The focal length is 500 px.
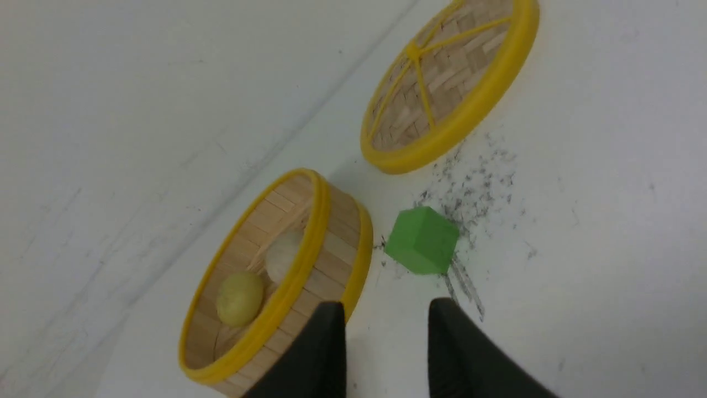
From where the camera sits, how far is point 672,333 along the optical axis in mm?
221

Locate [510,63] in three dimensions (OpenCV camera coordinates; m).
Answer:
(0.121, -0.120, 0.417)

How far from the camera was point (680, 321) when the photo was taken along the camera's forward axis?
0.725 feet

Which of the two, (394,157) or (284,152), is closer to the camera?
(394,157)

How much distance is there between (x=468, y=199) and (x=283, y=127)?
1.743ft

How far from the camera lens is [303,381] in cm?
8.0

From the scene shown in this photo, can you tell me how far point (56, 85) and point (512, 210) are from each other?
29.92 inches

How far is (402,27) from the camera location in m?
0.719

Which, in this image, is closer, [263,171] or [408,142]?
[408,142]

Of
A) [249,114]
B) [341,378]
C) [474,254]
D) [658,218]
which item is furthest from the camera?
[249,114]

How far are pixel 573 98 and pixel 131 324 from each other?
968mm

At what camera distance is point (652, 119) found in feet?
0.945

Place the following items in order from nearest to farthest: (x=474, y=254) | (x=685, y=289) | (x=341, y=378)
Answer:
(x=341, y=378) → (x=685, y=289) → (x=474, y=254)

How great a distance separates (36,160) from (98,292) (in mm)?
341

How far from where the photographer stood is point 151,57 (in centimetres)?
77.1

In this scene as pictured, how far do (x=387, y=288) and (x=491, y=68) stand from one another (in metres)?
0.203

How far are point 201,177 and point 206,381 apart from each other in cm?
54.7

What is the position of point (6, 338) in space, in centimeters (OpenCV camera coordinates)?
(-82.8, 30.2, 116.1)

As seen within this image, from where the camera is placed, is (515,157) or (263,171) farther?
(263,171)

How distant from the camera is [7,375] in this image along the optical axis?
126.0 centimetres

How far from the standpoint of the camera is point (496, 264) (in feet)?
1.068

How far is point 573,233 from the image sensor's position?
0.291 m

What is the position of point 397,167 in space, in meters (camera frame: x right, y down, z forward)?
(0.032, -0.039, 0.480)
